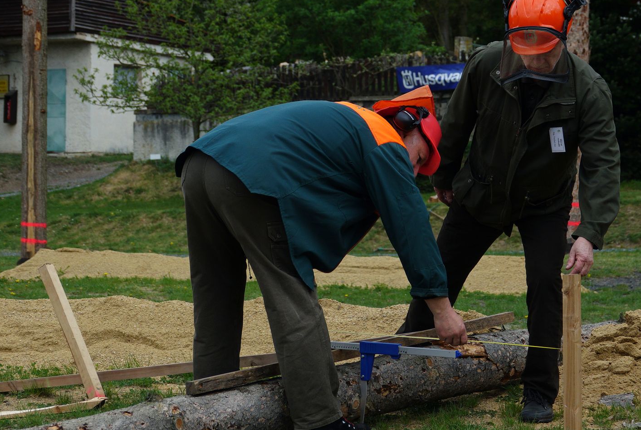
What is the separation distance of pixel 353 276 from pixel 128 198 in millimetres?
10590

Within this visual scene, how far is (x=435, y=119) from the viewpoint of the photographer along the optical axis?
391cm

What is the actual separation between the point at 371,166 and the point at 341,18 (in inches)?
952

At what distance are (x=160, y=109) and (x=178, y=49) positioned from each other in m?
1.54

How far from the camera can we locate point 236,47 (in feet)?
61.1

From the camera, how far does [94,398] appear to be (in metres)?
4.32

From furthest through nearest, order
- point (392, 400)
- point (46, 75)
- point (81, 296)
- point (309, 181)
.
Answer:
point (46, 75) → point (81, 296) → point (392, 400) → point (309, 181)

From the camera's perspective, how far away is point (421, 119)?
3814 mm

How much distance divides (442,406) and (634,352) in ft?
4.96

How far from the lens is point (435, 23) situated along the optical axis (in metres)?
34.2

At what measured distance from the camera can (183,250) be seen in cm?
1425

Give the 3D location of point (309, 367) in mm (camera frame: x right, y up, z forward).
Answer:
(-49, -693, 3513)

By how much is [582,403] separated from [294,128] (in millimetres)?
2020

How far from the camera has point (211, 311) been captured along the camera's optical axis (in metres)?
3.88

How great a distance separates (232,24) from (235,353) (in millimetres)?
15372

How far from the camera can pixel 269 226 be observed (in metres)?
3.51

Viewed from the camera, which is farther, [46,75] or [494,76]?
[46,75]

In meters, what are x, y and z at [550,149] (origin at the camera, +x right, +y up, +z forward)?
(1.22, 0.35, 4.11)

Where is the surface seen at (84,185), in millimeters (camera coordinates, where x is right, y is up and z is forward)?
(-6241, 772, 20573)

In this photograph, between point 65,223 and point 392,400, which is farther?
point 65,223

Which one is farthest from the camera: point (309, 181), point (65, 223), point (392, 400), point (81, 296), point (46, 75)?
point (65, 223)

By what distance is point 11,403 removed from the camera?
4.56 metres
